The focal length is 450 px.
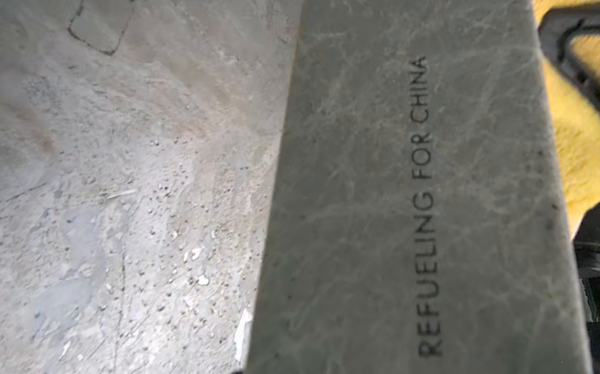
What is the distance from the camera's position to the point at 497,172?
0.102m

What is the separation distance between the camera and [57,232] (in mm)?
203

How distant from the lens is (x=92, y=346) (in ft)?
0.686

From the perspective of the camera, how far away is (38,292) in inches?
7.83

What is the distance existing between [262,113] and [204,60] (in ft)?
0.136

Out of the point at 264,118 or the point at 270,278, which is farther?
the point at 264,118

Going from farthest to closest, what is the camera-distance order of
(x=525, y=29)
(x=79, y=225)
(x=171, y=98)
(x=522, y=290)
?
(x=171, y=98) > (x=79, y=225) > (x=525, y=29) > (x=522, y=290)

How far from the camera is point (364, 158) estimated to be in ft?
0.366

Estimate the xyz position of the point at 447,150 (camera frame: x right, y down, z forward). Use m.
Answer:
(0.036, -0.008, 0.107)

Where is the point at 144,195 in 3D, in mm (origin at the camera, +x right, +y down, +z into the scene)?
(-64, 2, 225)

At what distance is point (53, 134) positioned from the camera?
0.669 ft

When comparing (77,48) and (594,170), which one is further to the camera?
(77,48)

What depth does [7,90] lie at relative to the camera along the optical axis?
0.640 feet

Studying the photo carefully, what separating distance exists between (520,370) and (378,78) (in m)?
0.073

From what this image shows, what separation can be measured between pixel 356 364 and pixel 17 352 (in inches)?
5.66

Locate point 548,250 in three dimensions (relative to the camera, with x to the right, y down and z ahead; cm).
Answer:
(5.5, 1.4, 9.3)

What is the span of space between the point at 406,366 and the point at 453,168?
4.2 cm

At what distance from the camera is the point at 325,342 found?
3.95 inches

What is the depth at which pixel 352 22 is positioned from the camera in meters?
0.128

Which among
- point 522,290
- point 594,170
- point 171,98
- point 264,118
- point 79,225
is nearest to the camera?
point 522,290

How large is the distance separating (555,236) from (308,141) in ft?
0.206

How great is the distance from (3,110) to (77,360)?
0.091 m
